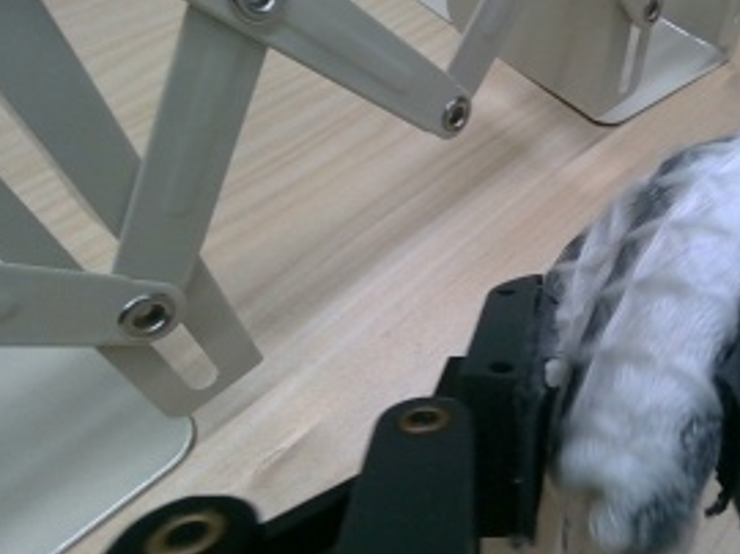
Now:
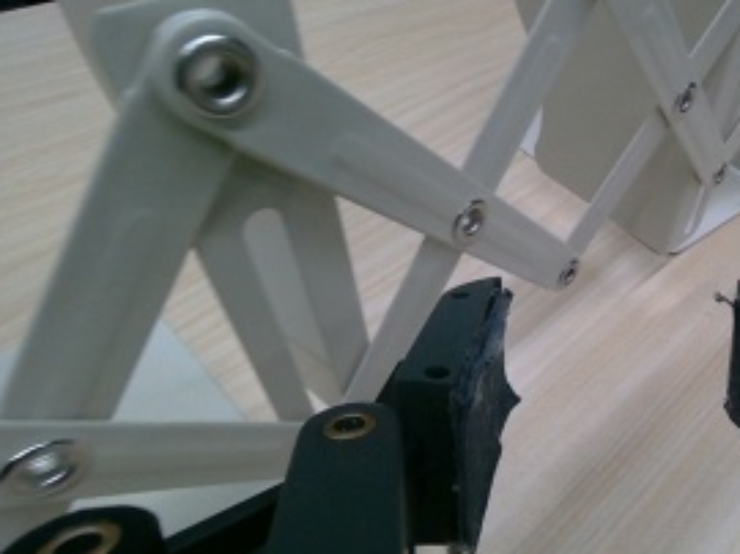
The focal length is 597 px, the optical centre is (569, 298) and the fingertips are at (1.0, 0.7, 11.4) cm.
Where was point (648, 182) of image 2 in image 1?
[568, 22]
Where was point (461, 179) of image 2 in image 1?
out of view
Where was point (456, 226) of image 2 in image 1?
out of view
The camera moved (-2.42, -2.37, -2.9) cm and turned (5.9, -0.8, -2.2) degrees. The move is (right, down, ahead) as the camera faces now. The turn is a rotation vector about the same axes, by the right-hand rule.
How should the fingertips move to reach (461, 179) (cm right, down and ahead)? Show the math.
In image 1: out of view, so can't triangulate
Depth ≈ 11.7 cm
Right of the camera = (x − centre x) × depth / focal length = (461 − 569) × 11.7 / 597 = -2.1 cm
Down from the camera = (y − centre y) × depth / focal length = (179 − 298) × 11.7 / 597 = -2.3 cm
From the fingertips = (right, down, depth) − fingertips = (-2.1, -2.3, 11.7) − (1.0, 0.7, 11.4) = (-3.1, -3.0, 0.3) cm
Would the fingertips close on that exact spot? no
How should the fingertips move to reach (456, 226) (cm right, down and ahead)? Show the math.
In image 1: out of view, so can't triangulate
Depth ≈ 12.2 cm
Right of the camera = (x − centre x) × depth / focal length = (456 − 569) × 12.2 / 597 = -2.3 cm
Down from the camera = (y − centre y) × depth / focal length = (226 − 298) × 12.2 / 597 = -1.5 cm
From the fingertips = (right, down, depth) − fingertips = (-2.3, -1.5, 12.2) − (1.0, 0.7, 11.4) = (-3.3, -2.2, 0.8) cm
Would the fingertips close on that exact spot? no
